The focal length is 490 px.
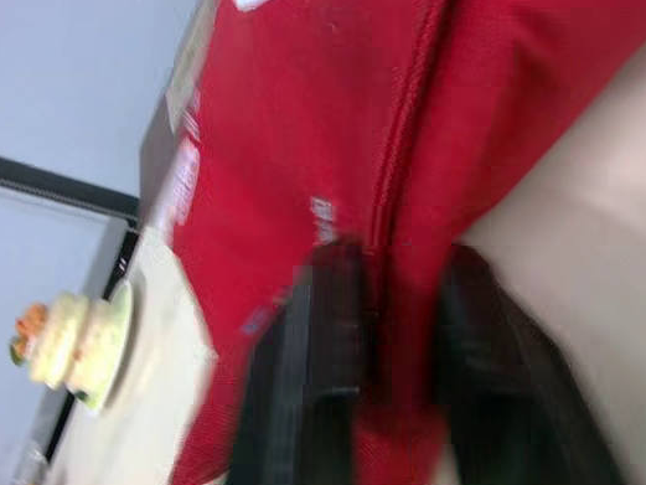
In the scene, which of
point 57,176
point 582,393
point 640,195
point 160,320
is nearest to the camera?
point 582,393

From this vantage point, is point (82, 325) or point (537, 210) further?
point (82, 325)

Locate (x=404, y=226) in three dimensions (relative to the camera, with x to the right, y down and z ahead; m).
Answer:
(0.013, -0.003, 0.075)

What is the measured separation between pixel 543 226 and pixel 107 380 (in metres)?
0.41

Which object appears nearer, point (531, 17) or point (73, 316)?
point (531, 17)

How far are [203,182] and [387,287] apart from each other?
0.13 meters

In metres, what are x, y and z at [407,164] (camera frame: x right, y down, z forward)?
(0.013, -0.012, 0.074)

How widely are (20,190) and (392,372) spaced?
755mm

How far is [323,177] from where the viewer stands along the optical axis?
0.382ft

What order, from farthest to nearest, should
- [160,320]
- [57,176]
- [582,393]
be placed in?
[57,176], [160,320], [582,393]

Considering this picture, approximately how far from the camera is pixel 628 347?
8.2cm

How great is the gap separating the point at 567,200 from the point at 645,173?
0.01 m

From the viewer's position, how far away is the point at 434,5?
0.07 metres

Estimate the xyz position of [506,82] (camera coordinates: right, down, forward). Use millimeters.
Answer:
(27, -23, 69)

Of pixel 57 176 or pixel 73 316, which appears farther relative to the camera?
pixel 57 176

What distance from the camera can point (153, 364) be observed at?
34.4 centimetres

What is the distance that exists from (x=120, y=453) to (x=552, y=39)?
37.5 cm

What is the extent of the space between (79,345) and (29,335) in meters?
0.04

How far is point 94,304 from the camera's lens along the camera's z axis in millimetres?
439

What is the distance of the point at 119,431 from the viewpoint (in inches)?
14.35

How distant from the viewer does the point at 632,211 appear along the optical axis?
0.09 m

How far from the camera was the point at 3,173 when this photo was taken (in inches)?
26.34

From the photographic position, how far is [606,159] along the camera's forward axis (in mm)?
91
